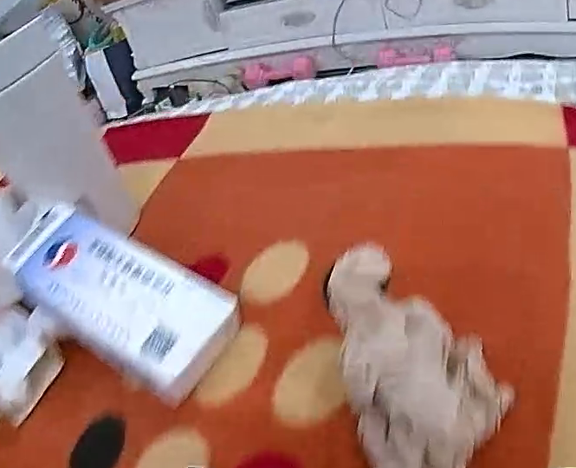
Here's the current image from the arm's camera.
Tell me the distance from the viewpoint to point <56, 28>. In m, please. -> Approx. 1.909 m.
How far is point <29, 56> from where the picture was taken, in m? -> Approx. 0.253 m.
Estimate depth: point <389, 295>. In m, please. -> Approx. 0.218 m.
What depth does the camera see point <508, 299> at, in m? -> Approx. 0.198 m.
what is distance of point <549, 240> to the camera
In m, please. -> Approx. 0.216 m.
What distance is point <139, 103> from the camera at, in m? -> Approx. 2.030 m.
